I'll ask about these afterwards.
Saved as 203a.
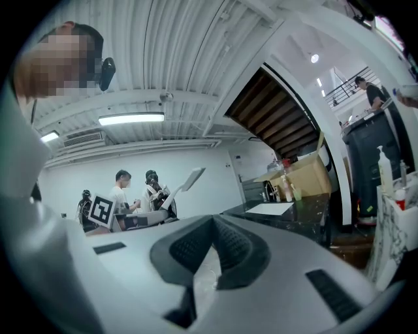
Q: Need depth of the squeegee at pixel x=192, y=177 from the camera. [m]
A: The photo places the squeegee at pixel x=192, y=177 at a depth of 0.23 metres.
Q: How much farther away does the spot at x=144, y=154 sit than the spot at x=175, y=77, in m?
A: Measured from the camera, the spot at x=144, y=154 sits behind the spot at x=175, y=77 by 1.28 metres.
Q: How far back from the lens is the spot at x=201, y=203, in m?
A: In camera coordinates, the spot at x=201, y=203 has a depth of 2.63 metres.
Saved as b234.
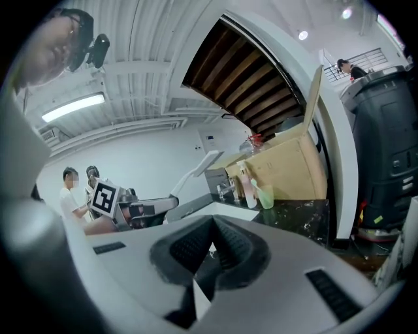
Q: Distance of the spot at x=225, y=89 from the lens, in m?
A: Along the camera's viewing axis, the spot at x=225, y=89 is 1.52 metres out.
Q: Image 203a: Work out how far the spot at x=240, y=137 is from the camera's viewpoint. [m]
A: The camera depth at the spot at x=240, y=137 is 3.38 metres.
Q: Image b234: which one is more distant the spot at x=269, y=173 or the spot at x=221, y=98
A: Of the spot at x=269, y=173 and the spot at x=221, y=98, the one farther from the camera is the spot at x=221, y=98.
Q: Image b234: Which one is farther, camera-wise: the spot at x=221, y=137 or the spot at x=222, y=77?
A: Measured from the camera, the farther of the spot at x=221, y=137 and the spot at x=222, y=77 is the spot at x=221, y=137.
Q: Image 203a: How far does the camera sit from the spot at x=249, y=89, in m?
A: The z-distance from the camera to the spot at x=249, y=89 is 1.55 metres.
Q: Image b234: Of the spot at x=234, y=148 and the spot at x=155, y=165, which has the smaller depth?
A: Of the spot at x=234, y=148 and the spot at x=155, y=165, the lower depth value goes to the spot at x=155, y=165.
